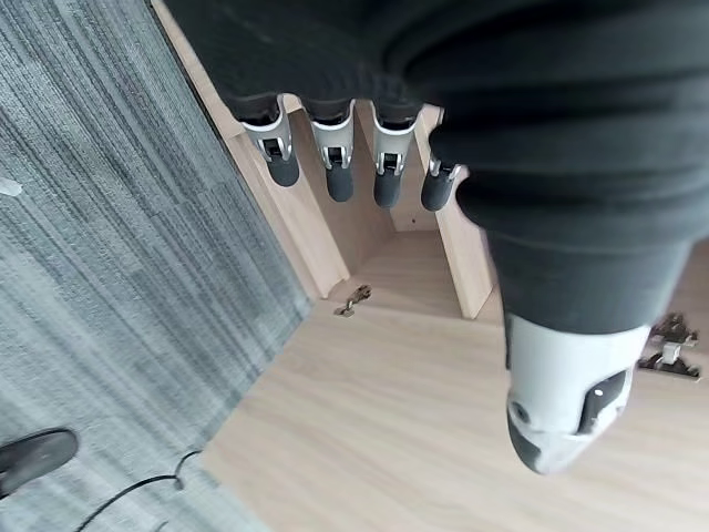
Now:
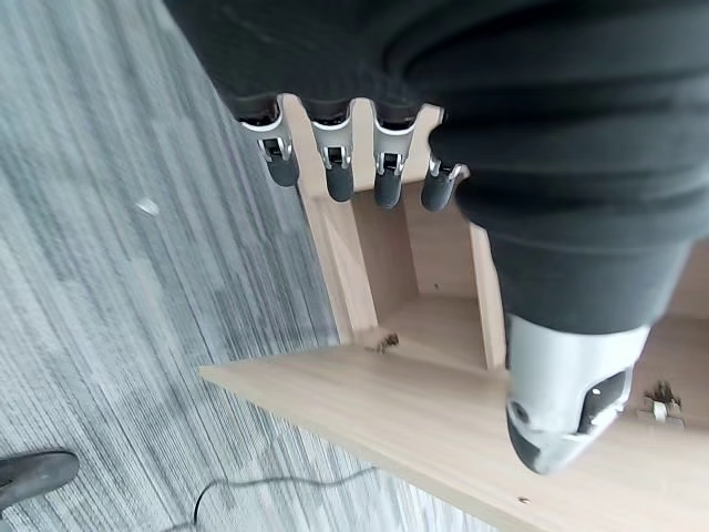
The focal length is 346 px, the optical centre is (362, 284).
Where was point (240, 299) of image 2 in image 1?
[169, 278]
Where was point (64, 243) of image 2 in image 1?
out of view
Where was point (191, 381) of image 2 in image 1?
[129, 380]
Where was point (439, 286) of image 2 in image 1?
[417, 220]
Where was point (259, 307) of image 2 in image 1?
[197, 282]
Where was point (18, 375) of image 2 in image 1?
out of view
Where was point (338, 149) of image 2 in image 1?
on the gripper
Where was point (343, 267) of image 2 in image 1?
[293, 218]
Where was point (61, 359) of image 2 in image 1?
out of view
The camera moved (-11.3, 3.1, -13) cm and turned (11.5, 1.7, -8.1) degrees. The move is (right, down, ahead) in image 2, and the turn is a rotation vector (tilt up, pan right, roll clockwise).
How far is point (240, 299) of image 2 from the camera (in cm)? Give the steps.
Match in image 1: (169, 278)
Lens distortion: small
Corrected for the turn = (169, 278) rotated by (-11.5, -1.7, 8.1) degrees = (151, 320)
Shift in x = 151 - 240 = -89 px
Pixels from centre = 151 - 362 = -211 px
Depth = (focal length * move right - pixels from centre * move ahead) / shift = (346 * (-11.3) - (-211) * (-13)) / (-89) = (-3909.8 - 2743) / (-89) = -6652.8 / (-89) = 74.8 cm
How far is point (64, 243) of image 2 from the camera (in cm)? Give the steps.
Match in image 1: out of view, so can't triangulate
Depth ≈ 53.5 cm
